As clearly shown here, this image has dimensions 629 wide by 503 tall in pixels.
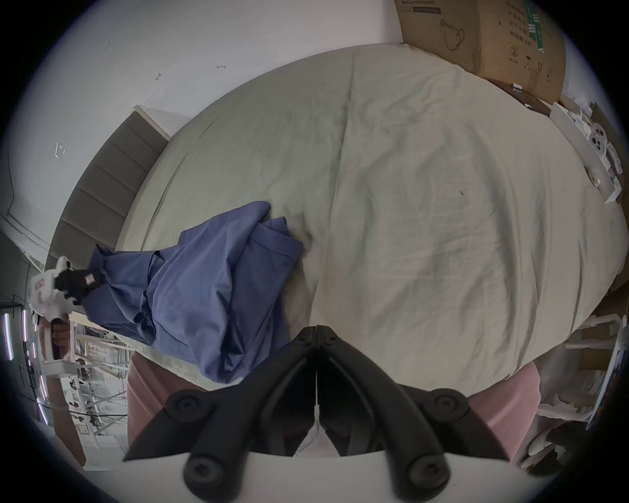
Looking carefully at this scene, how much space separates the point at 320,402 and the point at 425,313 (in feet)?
0.33

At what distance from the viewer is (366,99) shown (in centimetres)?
24.8

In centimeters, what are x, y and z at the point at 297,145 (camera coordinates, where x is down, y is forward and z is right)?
(-15.8, 24.7, -2.6)

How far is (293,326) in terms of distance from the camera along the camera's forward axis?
0.15 meters

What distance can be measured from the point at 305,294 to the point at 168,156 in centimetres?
87.4

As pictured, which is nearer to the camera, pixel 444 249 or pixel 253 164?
pixel 444 249

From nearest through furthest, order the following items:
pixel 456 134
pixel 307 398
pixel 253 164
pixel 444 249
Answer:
pixel 307 398 < pixel 444 249 < pixel 456 134 < pixel 253 164

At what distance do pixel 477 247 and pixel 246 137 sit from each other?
0.41 m

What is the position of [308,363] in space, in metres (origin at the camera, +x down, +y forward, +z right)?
(0.051, 0.075, -0.003)

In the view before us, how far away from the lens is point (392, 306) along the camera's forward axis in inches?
5.34

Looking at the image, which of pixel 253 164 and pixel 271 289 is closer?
pixel 271 289

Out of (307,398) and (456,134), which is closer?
(307,398)

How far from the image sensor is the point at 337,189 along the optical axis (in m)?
0.19

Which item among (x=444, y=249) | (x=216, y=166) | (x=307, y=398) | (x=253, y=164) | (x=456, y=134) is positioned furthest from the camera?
(x=216, y=166)

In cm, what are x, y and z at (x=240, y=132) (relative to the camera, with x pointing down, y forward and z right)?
(-26.8, 34.1, -16.5)

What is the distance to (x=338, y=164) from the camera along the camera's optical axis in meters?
0.20

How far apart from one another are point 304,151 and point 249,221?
128 mm

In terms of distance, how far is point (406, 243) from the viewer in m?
0.15

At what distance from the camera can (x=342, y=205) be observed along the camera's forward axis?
0.18 metres

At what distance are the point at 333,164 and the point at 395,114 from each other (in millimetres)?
141

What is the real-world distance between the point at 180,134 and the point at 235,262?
41.63 inches

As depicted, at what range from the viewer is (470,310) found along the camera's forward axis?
11.2cm

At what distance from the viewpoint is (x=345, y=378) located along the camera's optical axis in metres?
0.06
